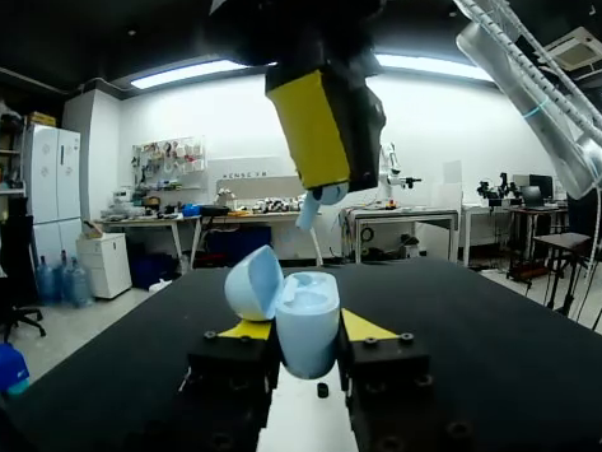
**Depth estimate for the point at (474, 414), please.**
0.5 ft

**Between the point at (255, 285) and the point at (387, 152), how far is it?**
9.2 ft

**Range to the point at (293, 167)?**
9.9 ft

